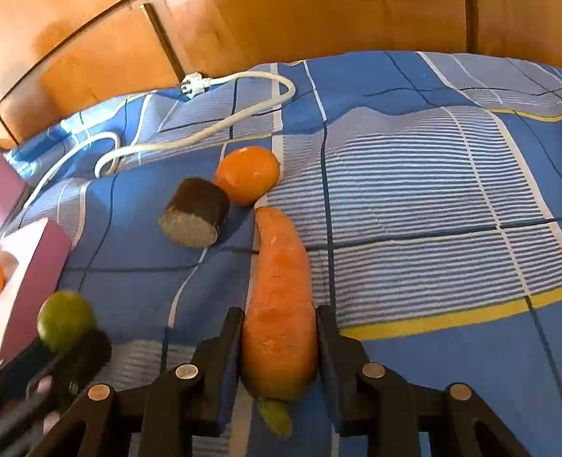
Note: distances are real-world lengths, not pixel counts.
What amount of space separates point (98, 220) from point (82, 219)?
0.078 ft

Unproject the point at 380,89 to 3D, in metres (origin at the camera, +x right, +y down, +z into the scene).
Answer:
(0.088, -0.123, 0.230)

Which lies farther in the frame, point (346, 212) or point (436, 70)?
point (436, 70)

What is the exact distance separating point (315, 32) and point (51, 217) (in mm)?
354

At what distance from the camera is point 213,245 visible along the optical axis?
0.166m

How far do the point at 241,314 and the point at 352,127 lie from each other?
0.154 meters

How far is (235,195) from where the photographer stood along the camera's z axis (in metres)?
0.169

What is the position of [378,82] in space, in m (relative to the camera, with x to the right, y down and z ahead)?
(0.090, -0.136, 0.239)

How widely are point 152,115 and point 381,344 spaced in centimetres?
32.4

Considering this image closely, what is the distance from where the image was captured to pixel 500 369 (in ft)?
0.277

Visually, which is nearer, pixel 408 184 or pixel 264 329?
pixel 264 329

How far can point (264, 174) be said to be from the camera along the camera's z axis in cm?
16.7

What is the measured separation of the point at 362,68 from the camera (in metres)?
0.260

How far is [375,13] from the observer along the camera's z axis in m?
0.269

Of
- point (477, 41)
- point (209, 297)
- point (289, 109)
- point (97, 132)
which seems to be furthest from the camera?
point (97, 132)

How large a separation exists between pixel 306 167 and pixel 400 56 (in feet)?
0.674

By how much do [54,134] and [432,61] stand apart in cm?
54.0

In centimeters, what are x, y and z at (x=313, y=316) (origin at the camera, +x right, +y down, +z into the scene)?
(1.2, 3.4, 11.0)

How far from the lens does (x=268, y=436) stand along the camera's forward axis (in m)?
0.093

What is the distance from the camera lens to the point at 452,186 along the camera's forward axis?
0.494 feet

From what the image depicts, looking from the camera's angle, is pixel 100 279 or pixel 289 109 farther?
pixel 289 109

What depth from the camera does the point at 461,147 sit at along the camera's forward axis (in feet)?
0.551

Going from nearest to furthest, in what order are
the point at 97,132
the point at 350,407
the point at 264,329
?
the point at 350,407 → the point at 264,329 → the point at 97,132
